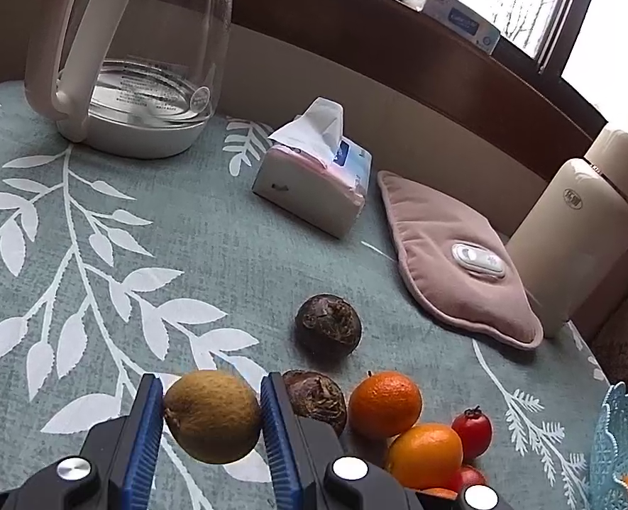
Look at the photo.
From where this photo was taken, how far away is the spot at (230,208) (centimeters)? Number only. 33.3
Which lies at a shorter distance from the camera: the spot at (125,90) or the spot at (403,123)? spot at (125,90)
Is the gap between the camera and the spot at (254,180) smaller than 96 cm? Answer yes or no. yes
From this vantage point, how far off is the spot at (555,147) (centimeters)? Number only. 65.0
